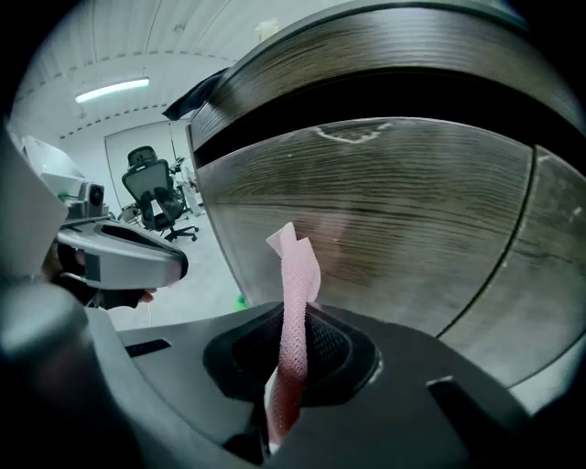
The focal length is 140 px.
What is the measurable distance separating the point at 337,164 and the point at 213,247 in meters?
1.509

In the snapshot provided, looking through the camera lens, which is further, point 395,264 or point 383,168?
point 395,264

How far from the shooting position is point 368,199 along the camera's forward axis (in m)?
0.085

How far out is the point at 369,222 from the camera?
0.299 feet

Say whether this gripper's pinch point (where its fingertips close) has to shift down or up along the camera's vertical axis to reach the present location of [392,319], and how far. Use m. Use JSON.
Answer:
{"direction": "down", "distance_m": 0.037}

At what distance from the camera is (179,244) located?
4.733 ft

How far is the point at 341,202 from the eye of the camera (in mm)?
96

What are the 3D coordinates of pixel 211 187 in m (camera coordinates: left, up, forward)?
(0.127, 0.072, 0.188)

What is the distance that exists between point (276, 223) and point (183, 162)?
3229 mm

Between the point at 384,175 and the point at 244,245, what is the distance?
0.644ft

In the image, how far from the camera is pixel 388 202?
78mm

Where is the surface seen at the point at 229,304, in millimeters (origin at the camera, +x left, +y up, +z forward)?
(382, -410, 713)

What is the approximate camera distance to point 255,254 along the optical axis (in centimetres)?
20.1

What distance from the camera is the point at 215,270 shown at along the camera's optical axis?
99.2cm

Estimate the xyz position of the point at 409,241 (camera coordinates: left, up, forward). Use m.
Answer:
(-0.079, -0.005, 0.080)

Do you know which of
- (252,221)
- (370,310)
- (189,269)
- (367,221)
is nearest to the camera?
(367,221)

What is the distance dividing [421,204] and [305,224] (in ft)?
0.296

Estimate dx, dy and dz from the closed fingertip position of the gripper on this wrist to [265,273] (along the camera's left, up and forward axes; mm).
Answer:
(40, -9, 106)

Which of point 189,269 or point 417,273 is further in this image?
point 189,269

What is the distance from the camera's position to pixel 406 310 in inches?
4.01

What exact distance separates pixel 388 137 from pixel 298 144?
0.200ft

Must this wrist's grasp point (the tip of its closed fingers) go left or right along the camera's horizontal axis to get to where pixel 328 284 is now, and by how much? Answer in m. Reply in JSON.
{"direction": "right", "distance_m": 0.043}

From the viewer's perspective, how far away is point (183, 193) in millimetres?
1470

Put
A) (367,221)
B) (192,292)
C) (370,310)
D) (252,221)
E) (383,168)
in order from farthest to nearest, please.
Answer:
(192,292) > (252,221) > (370,310) > (367,221) > (383,168)

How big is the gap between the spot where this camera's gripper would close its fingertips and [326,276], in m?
0.053

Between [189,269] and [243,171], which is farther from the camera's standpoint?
[189,269]

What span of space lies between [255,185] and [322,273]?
115 mm
